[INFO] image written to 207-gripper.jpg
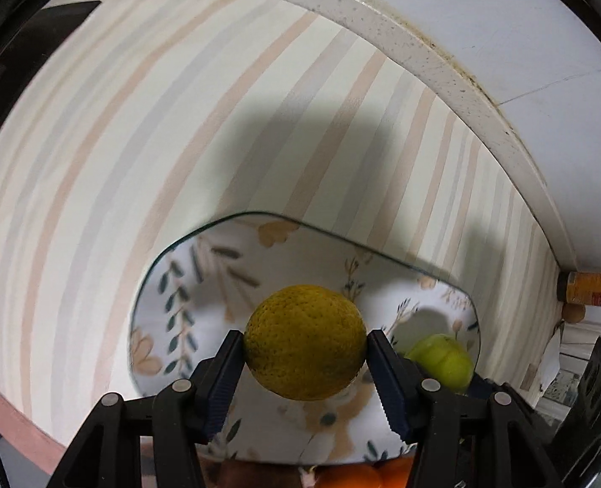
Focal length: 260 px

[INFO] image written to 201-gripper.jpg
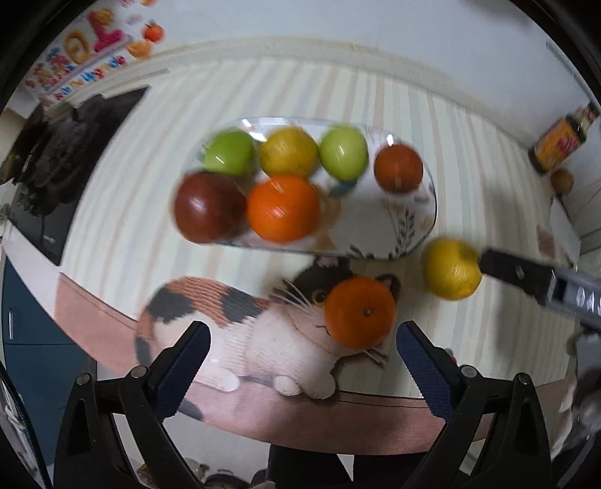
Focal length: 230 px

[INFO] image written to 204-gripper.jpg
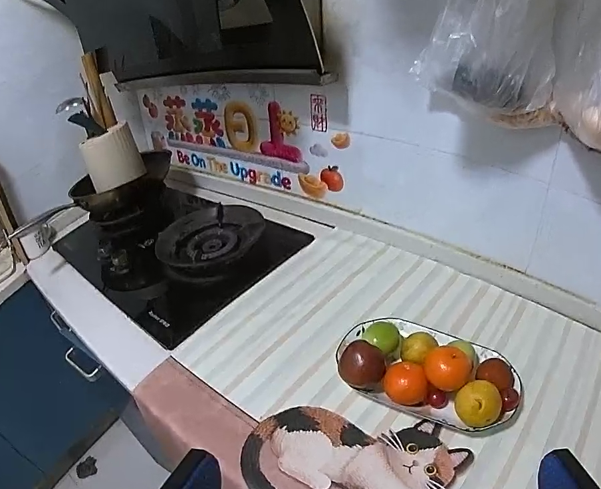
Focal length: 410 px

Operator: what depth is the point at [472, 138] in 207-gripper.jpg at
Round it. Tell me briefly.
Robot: Roughly 23 centimetres from the viewpoint.
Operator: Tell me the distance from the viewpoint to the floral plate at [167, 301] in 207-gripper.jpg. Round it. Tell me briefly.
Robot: 13 centimetres, roughly.
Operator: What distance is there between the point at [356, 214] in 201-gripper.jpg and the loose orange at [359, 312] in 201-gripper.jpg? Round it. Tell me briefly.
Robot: Somewhere around 11 centimetres.
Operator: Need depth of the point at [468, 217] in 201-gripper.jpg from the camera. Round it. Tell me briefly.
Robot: I'd estimate 24 centimetres.
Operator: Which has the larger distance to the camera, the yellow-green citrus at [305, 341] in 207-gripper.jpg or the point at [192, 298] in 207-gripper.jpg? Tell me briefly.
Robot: The point at [192, 298] in 207-gripper.jpg, by depth.
